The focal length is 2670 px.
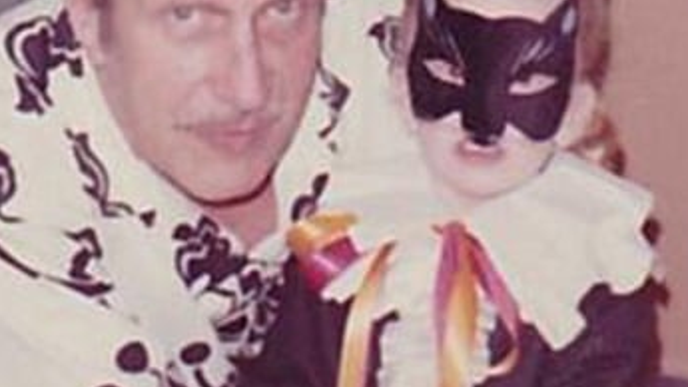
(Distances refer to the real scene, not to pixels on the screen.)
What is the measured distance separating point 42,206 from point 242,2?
177 mm

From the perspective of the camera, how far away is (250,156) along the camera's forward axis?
67.6 inches

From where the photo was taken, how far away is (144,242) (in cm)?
175

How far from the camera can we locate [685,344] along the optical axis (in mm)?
3140

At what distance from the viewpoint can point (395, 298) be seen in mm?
1783

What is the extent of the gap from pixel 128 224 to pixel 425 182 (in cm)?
22

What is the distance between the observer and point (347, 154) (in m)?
1.87

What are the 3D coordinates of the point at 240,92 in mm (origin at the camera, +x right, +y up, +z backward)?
(-64, 63, -1669)

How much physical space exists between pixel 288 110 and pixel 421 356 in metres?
0.19

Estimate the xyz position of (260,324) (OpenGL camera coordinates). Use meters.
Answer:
(-0.06, -0.09, -1.87)

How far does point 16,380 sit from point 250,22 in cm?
26

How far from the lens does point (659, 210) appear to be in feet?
10.1

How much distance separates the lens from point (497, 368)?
1.78 metres

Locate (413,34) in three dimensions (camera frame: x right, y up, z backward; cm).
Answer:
(5, 11, -182)

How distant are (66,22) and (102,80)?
0.16ft

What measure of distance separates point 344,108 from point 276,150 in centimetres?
15

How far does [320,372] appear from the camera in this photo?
5.96 ft

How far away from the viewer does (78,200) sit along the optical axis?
1.69 meters
